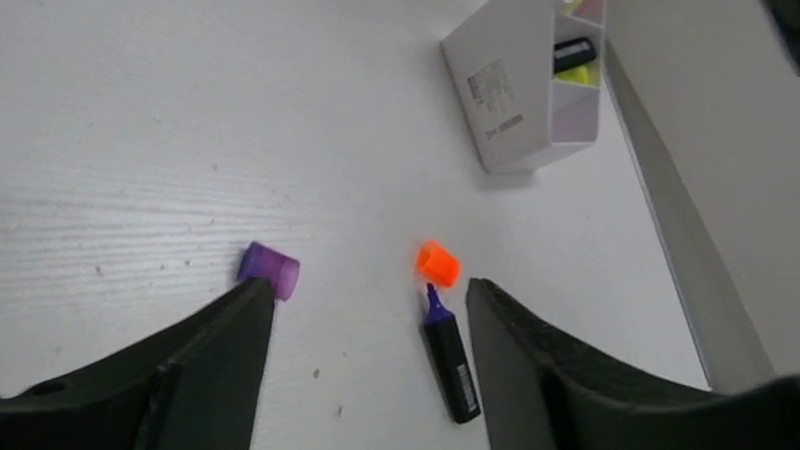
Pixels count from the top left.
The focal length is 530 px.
### With 60 centimeters more along my pointing direction, would I still be short of the small white box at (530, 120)? (Y/N)
N

### Looking down the gripper's axis, how far ahead of the tips is the orange cap at (437, 266)? Report lengths in centimetres.
14.5 centimeters ahead.

### Should the TCP slide left or right to align with the small white box?
Right, as far as I can tell.

### I need to know whether the purple cap at (264, 262) is less than 28 centimeters from the hand's fingertips. (Y/N)
Y

### In the photo, does the orange cap at (437, 266) appear to the left of the hand? (Y/N)
N

